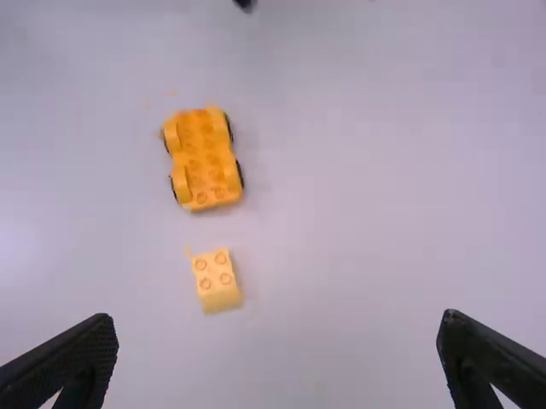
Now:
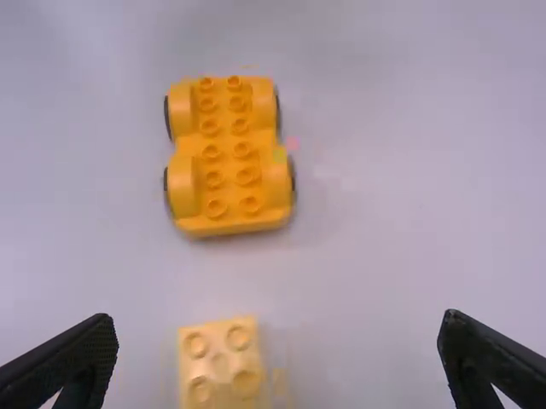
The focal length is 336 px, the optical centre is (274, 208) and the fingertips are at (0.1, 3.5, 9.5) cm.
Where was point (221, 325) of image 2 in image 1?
[211, 254]
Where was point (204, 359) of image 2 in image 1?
[204, 269]
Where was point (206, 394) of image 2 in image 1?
[208, 286]
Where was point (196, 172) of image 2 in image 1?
[187, 176]
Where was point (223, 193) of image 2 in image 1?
[203, 187]
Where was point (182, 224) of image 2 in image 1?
[184, 206]
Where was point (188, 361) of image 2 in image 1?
[197, 272]
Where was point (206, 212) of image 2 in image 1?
[195, 199]
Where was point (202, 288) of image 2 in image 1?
[200, 237]
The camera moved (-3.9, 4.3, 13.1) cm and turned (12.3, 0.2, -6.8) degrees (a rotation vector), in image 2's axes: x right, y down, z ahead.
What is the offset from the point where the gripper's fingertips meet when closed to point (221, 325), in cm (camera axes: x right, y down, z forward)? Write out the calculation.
Same point in image 1: (211, 254)
Lens distortion: small
With the camera's turn undone = (211, 254) rotated by (-12.3, -0.2, 6.8) degrees = (197, 322)
Disparity in x = 197 - 221 = -24 px
Pixels from centre = 197 - 274 = -77 px
Depth = (focal length * move right - pixels from centre * move ahead) / disparity = (336 * (-3.9) - (-77) * 13.1) / (-24) = (-1310.4 - (-1008.7)) / (-24) = -301.7 / (-24) = 12.6 cm
Right of the camera = (x - centre x) * depth / focal length = (221 - 274) * 12.6 / 336 = -2.0 cm
Down from the camera = (y - centre y) * depth / focal length = (325 - 208) * 12.6 / 336 = 4.4 cm
From the fingertips = (right, down, depth) - fingertips = (-2.0, 4.4, 12.6) - (0.1, 3.5, 9.5) = (-2.1, 0.9, 3.1) cm
Between the fingers? no
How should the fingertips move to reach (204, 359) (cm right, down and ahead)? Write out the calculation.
Same point in image 1: (204, 269)
Lens distortion: small, but the shift is too small to rely on once the turn is undone
Depth: about 12.7 cm
Right of the camera = (x - centre x) * depth / focal length = (204 - 274) * 12.7 / 336 = -2.6 cm
Down from the camera = (y - centre y) * depth / focal length = (359 - 208) * 12.7 / 336 = 5.7 cm
From the fingertips = (right, down, depth) - fingertips = (-2.6, 5.7, 12.7) - (0.1, 3.5, 9.5) = (-2.7, 2.2, 3.2) cm
Between the fingers? no
